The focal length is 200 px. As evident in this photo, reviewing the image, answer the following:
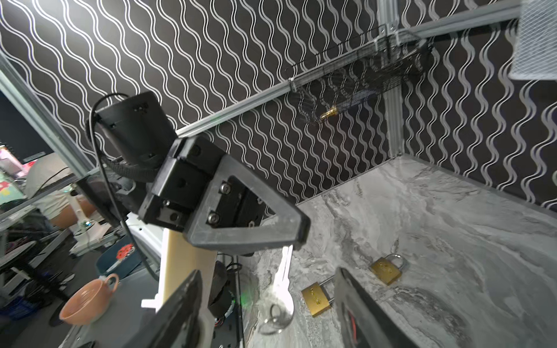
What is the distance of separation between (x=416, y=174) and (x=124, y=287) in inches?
42.87

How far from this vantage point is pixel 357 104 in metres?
0.720

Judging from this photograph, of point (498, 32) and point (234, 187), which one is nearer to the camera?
point (234, 187)

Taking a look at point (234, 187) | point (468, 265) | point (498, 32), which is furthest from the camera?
point (498, 32)

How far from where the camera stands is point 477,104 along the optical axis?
1.663 ft

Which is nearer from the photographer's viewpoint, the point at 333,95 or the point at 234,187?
the point at 234,187

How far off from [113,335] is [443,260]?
0.871 m

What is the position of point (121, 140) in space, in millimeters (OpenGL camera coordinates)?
(-142, 26, -188)

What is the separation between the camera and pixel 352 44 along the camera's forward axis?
633 mm

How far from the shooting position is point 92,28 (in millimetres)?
474

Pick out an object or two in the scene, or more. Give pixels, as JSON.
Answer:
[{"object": "key", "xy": [283, 283]}]

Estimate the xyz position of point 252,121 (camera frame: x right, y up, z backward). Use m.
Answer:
(-0.054, 0.150, -0.649)

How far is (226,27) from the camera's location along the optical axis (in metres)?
0.536

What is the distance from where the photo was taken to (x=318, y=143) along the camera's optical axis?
0.739 metres

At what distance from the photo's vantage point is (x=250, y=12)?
1.760 feet

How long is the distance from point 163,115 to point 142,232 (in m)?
0.265

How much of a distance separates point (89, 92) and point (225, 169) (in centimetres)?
61.4

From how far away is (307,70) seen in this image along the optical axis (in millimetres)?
628
